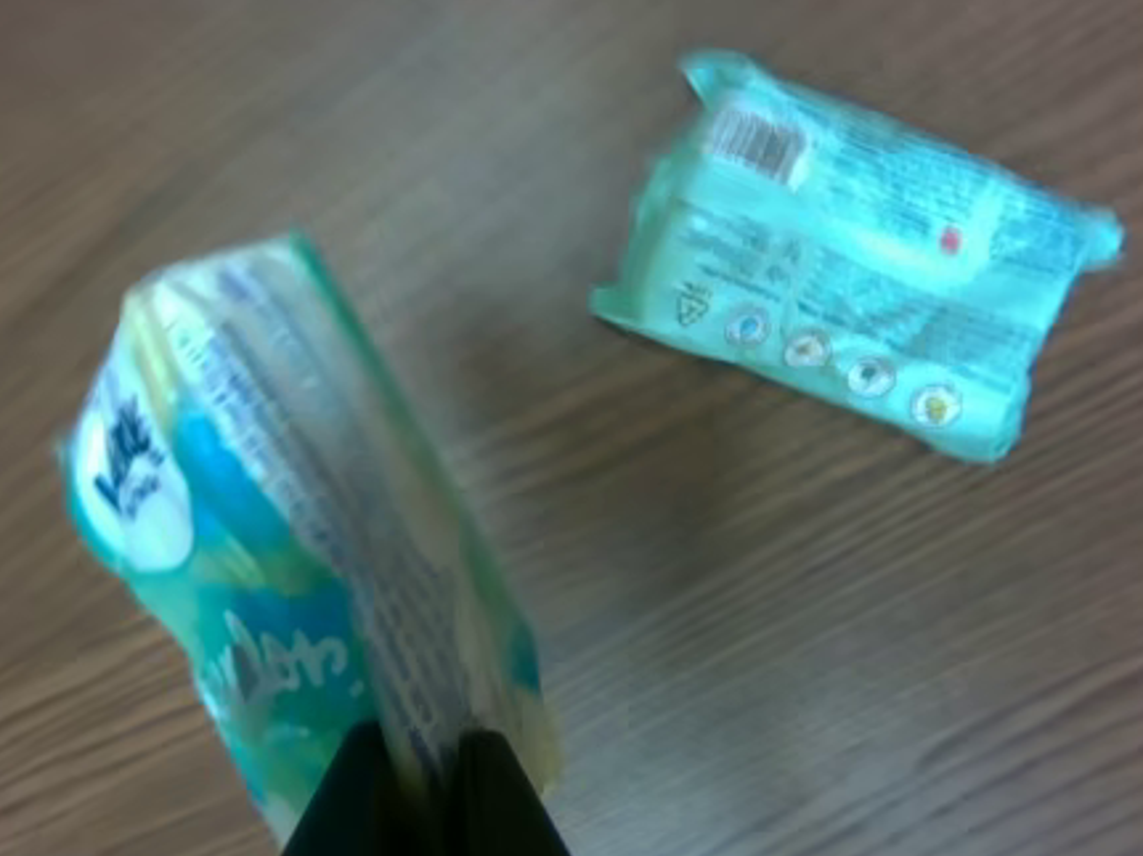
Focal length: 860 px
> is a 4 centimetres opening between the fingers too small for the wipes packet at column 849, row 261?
yep
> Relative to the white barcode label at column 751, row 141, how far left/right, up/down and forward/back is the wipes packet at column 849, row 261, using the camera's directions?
right: 2.8 centimetres; down: 3.2 centimetres; forward: 0.2 centimetres
